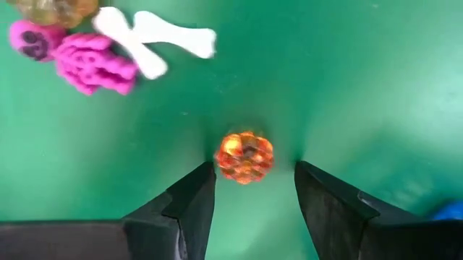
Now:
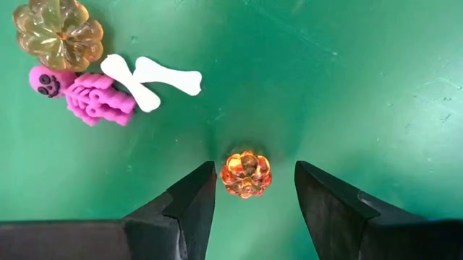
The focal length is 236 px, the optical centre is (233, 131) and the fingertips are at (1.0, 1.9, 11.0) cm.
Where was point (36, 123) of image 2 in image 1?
[25, 94]
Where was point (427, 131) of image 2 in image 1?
out of view
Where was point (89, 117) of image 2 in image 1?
[84, 85]
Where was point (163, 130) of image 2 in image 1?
[170, 101]
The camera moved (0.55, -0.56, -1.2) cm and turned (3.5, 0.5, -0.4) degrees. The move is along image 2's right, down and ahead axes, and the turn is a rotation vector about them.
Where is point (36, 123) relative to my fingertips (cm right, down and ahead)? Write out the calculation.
Same point in image 1: (25, 94)
Lens distortion: small
Without the rotation = (25, 94) rotated by (-3.5, -0.5, 0.4) degrees = (23, 107)
Disparity in y = 107 - 123 = -16 px
Pixels from centre = 107 - 131 = -24 px
Depth = (focal length · move down - pixels from centre · move ahead) / disparity = (236 · (-0.56) - (-24) · (-1.2)) / (-16) = (-132.16 - 28.8) / (-16) = -160.96 / (-16) = 10.1 cm
Right of the camera ≈ -8.6 cm
Down from the camera ≈ -0.4 cm
From the fingertips = (right, down, depth) - fingertips = (-8.6, -0.4, 10.1) - (1.0, 1.9, 11.0) = (-9.6, -2.3, -0.9) cm
Between the fingers? no
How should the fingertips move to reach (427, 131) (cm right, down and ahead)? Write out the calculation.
Same point in image 1: out of view, so can't triangulate
Depth by eye ≈ 10.8 cm
Right of the camera = (x - centre x) · depth / focal length = (427 - 233) · 10.8 / 236 = 8.9 cm
Down from the camera = (y - centre y) · depth / focal length = (131 - 131) · 10.8 / 236 = 0.0 cm
From the fingertips = (right, down, depth) - fingertips = (8.9, 0.0, 10.8) - (1.0, 1.9, 11.0) = (7.9, -1.9, -0.2) cm
Between the fingers? no
